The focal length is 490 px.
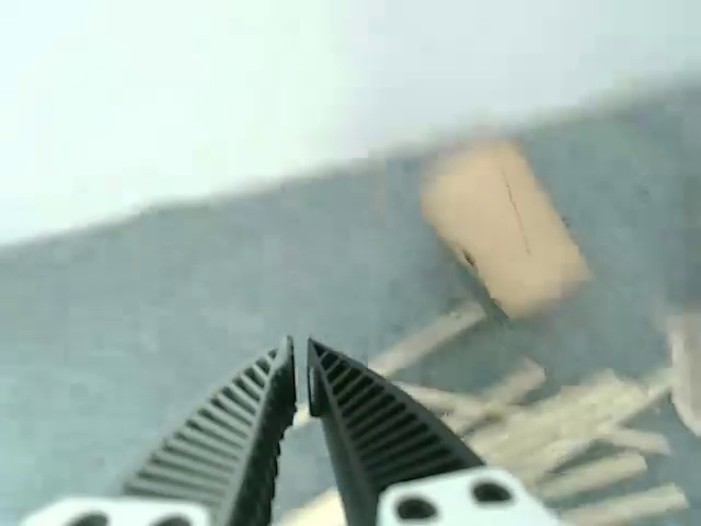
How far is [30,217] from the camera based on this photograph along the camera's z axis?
1.221ft

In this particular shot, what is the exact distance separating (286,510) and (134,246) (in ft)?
0.683

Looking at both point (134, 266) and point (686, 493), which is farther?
point (134, 266)

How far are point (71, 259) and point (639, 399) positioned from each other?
37.5cm

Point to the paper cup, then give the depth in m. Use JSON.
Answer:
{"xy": [504, 230], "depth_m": 0.271}

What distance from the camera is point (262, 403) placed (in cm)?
10.1

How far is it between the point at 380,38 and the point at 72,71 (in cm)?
18.6

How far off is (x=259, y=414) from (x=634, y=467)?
0.794ft

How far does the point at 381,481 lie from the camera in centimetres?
8.2

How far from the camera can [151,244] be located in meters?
0.353

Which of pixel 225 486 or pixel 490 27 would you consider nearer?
pixel 225 486

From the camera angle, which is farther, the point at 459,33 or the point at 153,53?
the point at 459,33

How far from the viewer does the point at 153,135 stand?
0.338m

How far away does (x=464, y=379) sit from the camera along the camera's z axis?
0.287 meters

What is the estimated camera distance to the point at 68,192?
36.2 cm

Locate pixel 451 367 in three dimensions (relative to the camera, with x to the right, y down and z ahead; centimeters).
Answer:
(6.1, 6.1, 29.2)

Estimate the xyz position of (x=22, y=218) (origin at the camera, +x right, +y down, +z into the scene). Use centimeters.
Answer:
(-24.4, -3.4, 37.1)

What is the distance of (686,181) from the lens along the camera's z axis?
33.4cm
